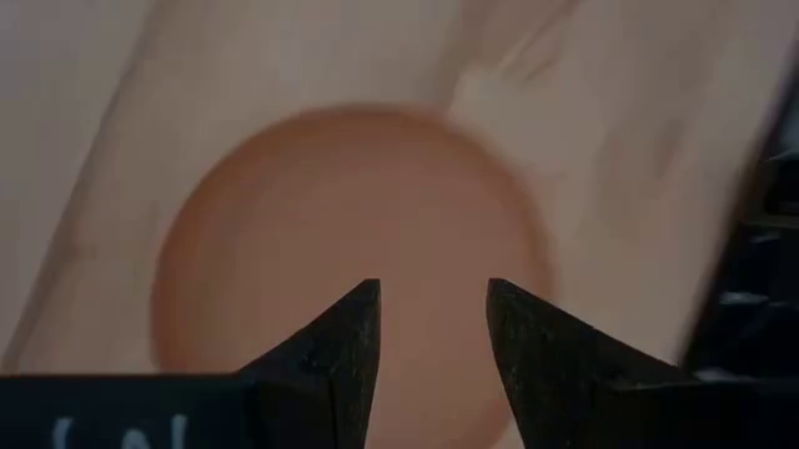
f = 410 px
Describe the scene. A round, orange-tan plate sits on a pale wooden surface, seen from above in dim light. Two dark gripper fingers reach in from the bottom of the view. Something dark and blurry is at the right edge.
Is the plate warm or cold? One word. Unknown
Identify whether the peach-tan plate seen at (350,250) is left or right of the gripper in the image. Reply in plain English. For the peach-tan plate seen at (350,250), it's left.
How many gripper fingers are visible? Two gripper fingers are visible.
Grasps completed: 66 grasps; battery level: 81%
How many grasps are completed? 66 grasps have been completed.
